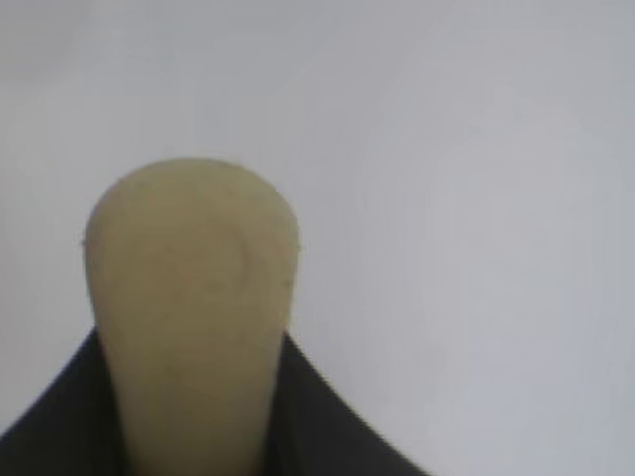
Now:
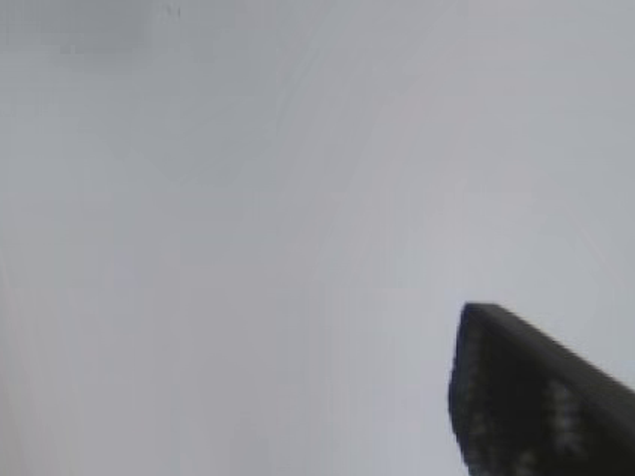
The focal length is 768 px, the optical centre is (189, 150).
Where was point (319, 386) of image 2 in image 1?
[344, 100]
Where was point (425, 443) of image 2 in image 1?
[458, 163]
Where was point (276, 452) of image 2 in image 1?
[296, 173]
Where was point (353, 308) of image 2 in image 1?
[386, 12]
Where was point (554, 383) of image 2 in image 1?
on the gripper
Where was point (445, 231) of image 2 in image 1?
out of view
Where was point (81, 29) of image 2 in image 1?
out of view
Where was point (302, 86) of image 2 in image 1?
out of view
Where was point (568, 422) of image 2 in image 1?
on the gripper
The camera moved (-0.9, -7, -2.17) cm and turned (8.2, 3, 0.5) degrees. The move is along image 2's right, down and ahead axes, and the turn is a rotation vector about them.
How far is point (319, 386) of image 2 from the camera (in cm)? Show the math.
Match in image 1: (344, 100)
Lens distortion: small
Corrected for the turn = (344, 100) rotated by (-8.2, -3, -0.5) degrees = (303, 209)
Disparity in y = 209 - 386 = -177 px
Pixels from centre = 209 - 150 = 59 px
Depth = (focal length * move down - pixels from centre * move ahead) / disparity = (768 * (-7) - 59 * (-2.17)) / (-177) = (-5376 - (-128.03)) / (-177) = -5247.97 / (-177) = 29.6 cm
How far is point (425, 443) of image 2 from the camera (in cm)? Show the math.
Match in image 1: (458, 163)
Lens distortion: small
Corrected for the turn = (458, 163) rotated by (-8.2, -3, -0.5) degrees = (417, 271)
Disparity in y = 271 - 443 = -172 px
Pixels from centre = 271 - 150 = 121 px
Depth = (focal length * move down - pixels from centre * move ahead) / disparity = (768 * (-7) - 121 * (-2.17)) / (-172) = (-5376 - (-262.57)) / (-172) = -5113.43 / (-172) = 29.7 cm
